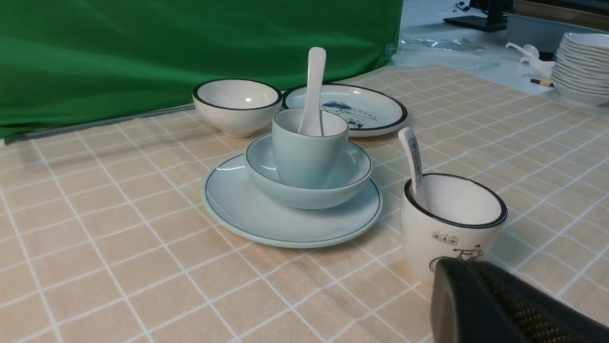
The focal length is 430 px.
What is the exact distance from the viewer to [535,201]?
19.40 inches

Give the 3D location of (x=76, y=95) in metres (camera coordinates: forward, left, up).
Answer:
(0.545, 0.289, 0.103)

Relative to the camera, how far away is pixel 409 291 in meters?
0.351

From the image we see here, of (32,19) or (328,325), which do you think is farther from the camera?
(32,19)

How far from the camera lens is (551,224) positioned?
455 mm

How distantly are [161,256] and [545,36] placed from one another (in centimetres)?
114.7

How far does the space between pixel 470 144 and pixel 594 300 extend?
11.57 inches

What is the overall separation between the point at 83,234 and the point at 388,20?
67.2 cm

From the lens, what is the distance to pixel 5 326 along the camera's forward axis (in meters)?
0.289

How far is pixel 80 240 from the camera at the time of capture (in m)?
0.369

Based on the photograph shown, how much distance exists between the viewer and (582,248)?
42.3cm

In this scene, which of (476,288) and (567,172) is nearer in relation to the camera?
(476,288)

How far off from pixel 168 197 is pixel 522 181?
41.6cm

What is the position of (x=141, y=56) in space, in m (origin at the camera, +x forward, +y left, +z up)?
(0.583, 0.221, 0.162)

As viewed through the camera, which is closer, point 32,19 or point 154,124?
point 32,19

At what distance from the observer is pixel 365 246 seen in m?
0.395

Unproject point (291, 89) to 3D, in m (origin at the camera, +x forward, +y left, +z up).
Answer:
(0.677, 0.023, 0.137)

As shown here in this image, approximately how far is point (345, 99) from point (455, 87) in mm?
266

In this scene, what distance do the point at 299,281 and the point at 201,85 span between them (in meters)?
0.326

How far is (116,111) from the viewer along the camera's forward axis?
1.915 ft

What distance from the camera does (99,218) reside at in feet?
1.304

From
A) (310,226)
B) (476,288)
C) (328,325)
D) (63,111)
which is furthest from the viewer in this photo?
(63,111)

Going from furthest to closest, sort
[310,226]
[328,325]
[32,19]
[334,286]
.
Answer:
[32,19] → [310,226] → [334,286] → [328,325]
